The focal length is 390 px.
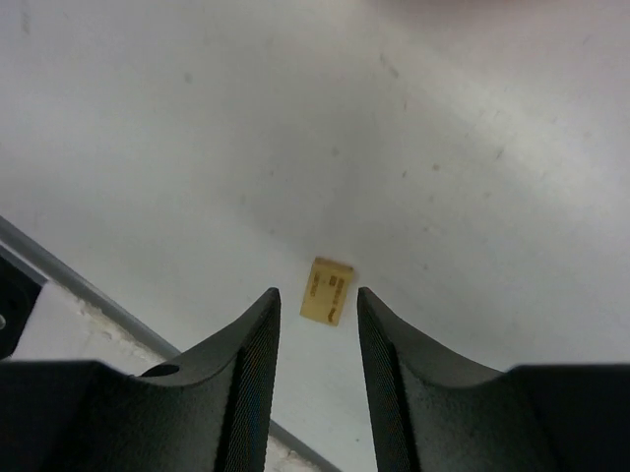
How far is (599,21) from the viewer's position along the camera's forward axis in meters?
0.161

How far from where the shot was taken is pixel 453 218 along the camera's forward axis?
195mm

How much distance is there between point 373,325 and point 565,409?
0.239ft

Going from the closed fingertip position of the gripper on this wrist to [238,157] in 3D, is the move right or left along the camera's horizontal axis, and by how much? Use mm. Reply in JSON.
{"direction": "left", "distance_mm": 43}

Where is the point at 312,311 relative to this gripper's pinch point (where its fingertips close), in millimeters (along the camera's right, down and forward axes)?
(-4, 20, 62)

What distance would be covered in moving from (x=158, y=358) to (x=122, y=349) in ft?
0.084

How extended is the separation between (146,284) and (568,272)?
0.238m

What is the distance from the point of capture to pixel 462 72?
0.176 metres

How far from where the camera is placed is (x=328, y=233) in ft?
0.685

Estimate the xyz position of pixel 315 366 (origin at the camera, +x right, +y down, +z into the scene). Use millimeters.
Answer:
(-4, 75, 234)

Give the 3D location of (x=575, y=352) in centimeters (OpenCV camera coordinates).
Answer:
(13.3, 5.8, 20.2)

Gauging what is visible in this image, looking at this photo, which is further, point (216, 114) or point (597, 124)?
point (216, 114)

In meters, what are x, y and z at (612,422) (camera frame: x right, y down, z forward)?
(0.024, 0.015, 0.031)

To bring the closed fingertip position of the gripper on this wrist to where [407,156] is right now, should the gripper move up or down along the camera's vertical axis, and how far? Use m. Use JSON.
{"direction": "up", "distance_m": 0.060}

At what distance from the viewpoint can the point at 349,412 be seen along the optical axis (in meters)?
0.239

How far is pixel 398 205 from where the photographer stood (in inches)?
7.79

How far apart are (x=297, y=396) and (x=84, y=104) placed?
212 millimetres

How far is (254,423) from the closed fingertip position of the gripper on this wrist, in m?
0.067

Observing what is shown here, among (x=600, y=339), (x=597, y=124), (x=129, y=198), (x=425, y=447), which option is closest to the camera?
(x=425, y=447)

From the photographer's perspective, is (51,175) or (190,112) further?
(51,175)

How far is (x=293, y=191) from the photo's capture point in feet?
0.675

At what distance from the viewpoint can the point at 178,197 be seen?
8.63 inches

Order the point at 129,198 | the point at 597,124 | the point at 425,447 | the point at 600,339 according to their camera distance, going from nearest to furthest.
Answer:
the point at 425,447 → the point at 597,124 → the point at 600,339 → the point at 129,198

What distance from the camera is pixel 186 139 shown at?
0.685ft

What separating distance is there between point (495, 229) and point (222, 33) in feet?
0.547

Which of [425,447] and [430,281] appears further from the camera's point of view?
[430,281]

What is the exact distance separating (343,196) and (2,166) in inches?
8.35
